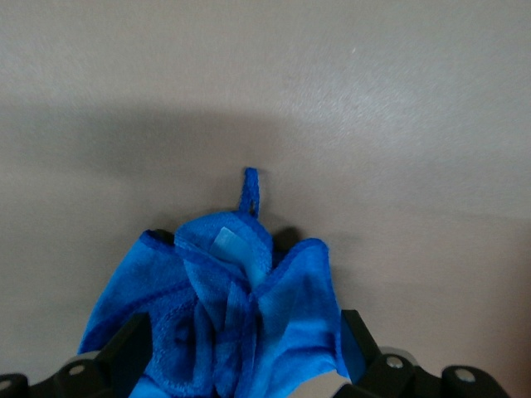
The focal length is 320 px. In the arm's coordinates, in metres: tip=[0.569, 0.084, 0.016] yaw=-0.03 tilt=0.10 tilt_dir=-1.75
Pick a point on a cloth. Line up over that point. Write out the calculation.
Cloth: pixel (246, 322)
Where the gripper would land: (246, 317)
Offset right in the image ~ 0.001 m
Offset up in the image ~ 0.008 m
Image right, in the arm's axes = (cos(yaw), sin(yaw)) = (cos(-0.03), sin(-0.03)) = (1.000, -0.030)
Image up, in the arm's axes = (-sin(yaw), cos(yaw)) = (0.030, 1.000)
Move = offset right * image right + offset up * image up = 0.001 * (1.000, -0.030) + 0.008 * (0.030, 1.000) = (0.001, 0.008) m
Target = tip + move = (0.569, 0.084) + (0.001, 0.008) = (0.570, 0.092) m
Length of the move = sqrt(0.001**2 + 0.008**2) = 0.008 m
Lined up before the move (within 0.02 m)? 0.008 < 0.02, so yes
